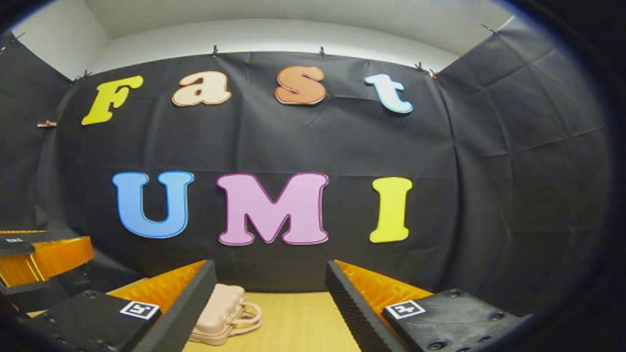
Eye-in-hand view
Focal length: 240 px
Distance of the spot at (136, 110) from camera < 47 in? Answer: Yep.
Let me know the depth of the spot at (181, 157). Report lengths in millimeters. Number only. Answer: 731
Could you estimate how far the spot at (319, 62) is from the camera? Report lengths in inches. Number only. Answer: 36.4
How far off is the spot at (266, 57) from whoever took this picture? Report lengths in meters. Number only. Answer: 0.897
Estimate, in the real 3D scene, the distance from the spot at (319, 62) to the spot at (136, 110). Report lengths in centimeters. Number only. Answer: 85.4
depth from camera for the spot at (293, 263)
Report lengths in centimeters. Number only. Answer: 74.3
